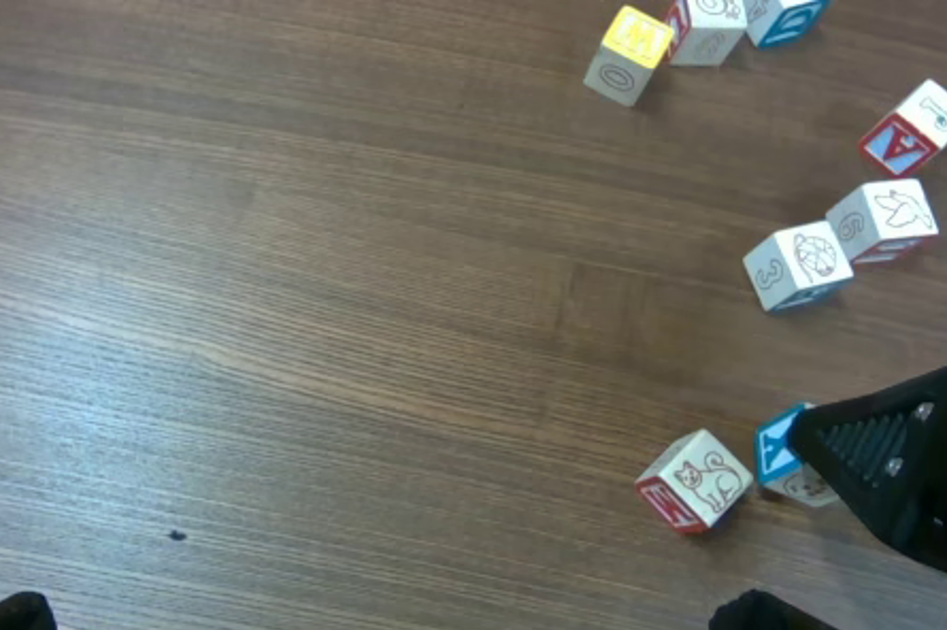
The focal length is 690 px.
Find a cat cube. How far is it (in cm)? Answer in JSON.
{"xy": [696, 479], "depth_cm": 28.5}
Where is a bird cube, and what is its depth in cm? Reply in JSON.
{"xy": [635, 45], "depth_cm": 34.5}
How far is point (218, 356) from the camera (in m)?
0.322
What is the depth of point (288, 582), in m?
0.296
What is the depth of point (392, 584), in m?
0.298
